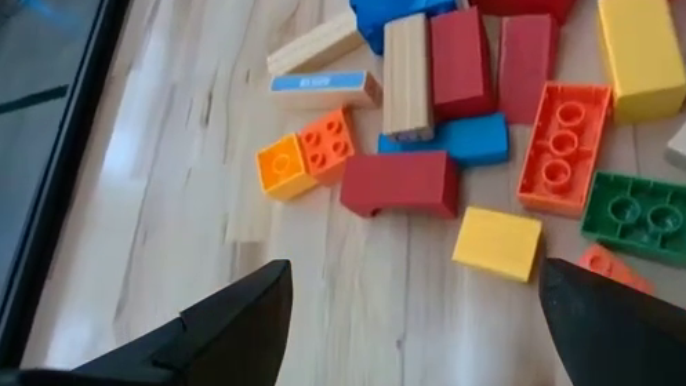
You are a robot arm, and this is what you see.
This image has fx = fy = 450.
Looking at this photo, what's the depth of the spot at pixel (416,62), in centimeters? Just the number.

25.0

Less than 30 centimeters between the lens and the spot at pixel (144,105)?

Nope

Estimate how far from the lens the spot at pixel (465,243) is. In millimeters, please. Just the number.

220

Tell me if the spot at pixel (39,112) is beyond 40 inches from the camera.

Yep

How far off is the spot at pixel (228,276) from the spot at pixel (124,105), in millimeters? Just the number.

224

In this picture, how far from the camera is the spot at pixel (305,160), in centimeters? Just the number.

28.4

